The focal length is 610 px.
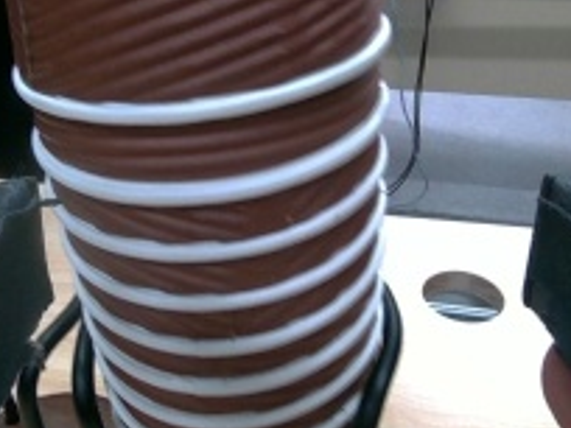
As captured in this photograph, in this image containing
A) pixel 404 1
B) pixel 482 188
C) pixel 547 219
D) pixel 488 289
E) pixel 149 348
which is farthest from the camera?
pixel 482 188

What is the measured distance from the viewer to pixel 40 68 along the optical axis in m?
0.114

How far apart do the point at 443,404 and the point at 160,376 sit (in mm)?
219

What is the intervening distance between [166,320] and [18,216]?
0.186 feet

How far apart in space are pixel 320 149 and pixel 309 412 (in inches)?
2.90

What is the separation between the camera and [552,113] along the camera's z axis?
2100 mm

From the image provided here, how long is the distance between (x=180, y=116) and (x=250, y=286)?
4.2 cm

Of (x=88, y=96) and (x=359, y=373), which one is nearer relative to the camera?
(x=88, y=96)

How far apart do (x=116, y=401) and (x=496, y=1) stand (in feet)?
4.546

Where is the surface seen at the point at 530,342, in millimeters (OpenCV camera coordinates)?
(138, 73, 363)

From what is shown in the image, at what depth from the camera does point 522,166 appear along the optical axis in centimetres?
180.0

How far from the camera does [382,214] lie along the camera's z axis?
0.154 metres

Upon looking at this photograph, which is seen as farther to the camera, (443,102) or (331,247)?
(443,102)

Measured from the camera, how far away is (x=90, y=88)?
0.360ft

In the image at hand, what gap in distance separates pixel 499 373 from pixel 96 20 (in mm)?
306

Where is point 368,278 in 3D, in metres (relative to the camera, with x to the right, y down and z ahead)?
(0.020, 0.016, 0.155)

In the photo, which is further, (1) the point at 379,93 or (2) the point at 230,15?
(1) the point at 379,93

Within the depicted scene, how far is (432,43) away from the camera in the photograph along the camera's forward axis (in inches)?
56.10

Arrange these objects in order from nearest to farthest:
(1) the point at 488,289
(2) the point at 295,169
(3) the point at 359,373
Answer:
(2) the point at 295,169 → (3) the point at 359,373 → (1) the point at 488,289

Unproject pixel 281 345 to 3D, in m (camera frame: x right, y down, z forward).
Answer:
(-0.001, 0.030, 0.142)

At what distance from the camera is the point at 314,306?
0.466ft

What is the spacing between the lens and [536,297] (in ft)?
0.321

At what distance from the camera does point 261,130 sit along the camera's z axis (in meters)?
0.113
